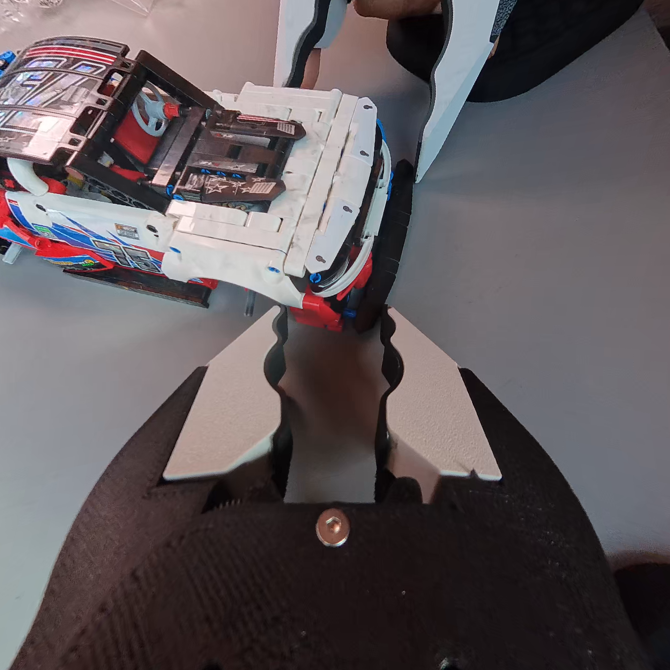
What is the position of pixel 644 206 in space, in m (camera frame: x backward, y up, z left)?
(-0.161, 0.073, -0.177)

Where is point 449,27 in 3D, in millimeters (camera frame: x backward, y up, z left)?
(-132, 144, -54)

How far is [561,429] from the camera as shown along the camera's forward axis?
0.132 metres

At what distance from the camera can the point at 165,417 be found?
0.075 meters

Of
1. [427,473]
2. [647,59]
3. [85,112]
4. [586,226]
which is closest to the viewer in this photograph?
[427,473]

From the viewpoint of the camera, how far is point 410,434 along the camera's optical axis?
71mm

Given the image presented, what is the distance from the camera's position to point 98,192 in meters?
0.146

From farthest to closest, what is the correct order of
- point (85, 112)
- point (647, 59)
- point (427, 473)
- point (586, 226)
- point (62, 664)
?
point (647, 59), point (586, 226), point (85, 112), point (427, 473), point (62, 664)

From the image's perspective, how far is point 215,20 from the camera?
249mm

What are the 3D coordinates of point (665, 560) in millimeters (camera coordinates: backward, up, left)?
(-114, -92, -135)

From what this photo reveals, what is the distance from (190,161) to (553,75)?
0.814 ft

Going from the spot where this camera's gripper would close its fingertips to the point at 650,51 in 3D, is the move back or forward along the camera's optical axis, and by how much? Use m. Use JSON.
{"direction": "forward", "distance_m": 0.040}

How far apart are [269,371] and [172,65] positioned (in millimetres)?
300

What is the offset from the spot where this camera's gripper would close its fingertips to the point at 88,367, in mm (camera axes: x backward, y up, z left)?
(-10, -33, 142)

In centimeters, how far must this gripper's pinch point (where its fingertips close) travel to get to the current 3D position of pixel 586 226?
15.1

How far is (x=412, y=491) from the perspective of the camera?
5.9 cm

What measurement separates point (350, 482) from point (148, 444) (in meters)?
0.094

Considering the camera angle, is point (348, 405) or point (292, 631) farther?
point (348, 405)

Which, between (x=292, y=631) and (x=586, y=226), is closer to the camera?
(x=292, y=631)

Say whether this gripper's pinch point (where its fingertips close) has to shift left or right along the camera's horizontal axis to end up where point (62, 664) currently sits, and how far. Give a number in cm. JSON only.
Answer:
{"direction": "left", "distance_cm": 3.6}

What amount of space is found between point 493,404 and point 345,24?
0.316 metres

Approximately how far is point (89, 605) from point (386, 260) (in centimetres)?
15.8

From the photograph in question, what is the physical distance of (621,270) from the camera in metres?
0.151

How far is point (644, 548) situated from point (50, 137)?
0.301m

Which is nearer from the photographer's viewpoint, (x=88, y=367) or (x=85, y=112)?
(x=85, y=112)

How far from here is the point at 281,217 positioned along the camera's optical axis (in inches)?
4.88

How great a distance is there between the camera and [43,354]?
0.549ft
